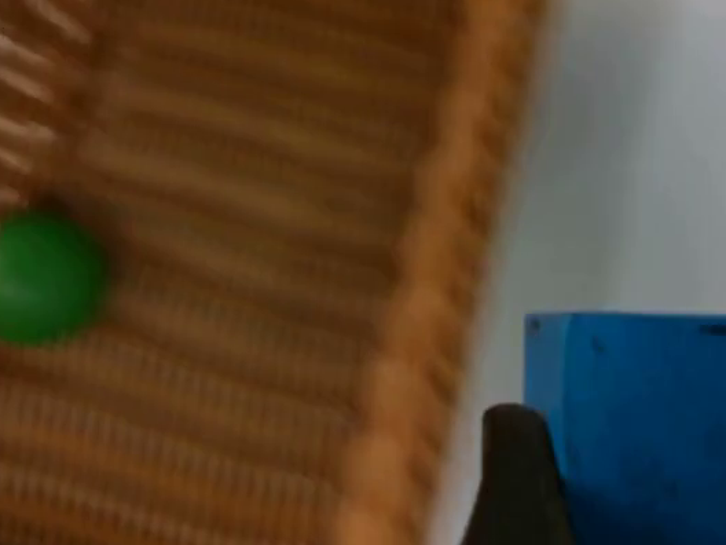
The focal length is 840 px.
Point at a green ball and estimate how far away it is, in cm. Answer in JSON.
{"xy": [35, 286], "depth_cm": 27.1}
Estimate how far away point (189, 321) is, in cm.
29.6
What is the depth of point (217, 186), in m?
0.306
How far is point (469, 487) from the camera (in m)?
0.297
